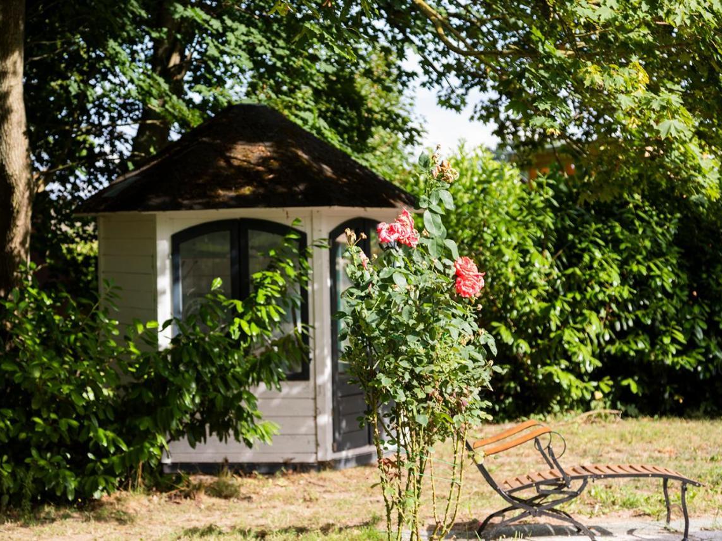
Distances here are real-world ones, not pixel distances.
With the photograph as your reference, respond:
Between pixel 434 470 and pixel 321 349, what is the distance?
69.4 inches

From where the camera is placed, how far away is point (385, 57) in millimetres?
13111

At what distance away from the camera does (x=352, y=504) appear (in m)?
7.84

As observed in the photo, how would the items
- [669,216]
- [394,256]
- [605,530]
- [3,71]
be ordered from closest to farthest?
[394,256] < [605,530] < [3,71] < [669,216]

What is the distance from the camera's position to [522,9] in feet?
30.0

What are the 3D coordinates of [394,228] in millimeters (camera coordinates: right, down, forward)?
(199, -251, 5302)

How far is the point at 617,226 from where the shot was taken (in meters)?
12.1

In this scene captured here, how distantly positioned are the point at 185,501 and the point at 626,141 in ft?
17.6

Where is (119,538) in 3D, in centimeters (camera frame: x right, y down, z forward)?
(-185, 204, 681)

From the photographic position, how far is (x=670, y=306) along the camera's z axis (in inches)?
472

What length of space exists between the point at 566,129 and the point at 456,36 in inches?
63.4

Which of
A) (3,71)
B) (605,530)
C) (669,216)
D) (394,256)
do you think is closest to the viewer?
(394,256)

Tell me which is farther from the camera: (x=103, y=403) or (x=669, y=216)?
(x=669, y=216)

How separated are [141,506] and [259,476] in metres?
1.42

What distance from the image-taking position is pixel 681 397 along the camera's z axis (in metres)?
12.5

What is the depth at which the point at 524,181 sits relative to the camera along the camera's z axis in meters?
12.8

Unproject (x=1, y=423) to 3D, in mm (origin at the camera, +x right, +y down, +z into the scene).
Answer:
(-2916, 1242, 7224)

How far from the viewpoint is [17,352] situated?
827 cm

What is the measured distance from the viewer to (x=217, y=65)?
44.2 ft

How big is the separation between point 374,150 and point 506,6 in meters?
6.99

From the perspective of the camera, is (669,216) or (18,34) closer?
(18,34)

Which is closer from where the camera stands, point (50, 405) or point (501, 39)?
point (50, 405)

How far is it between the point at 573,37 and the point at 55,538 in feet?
20.6
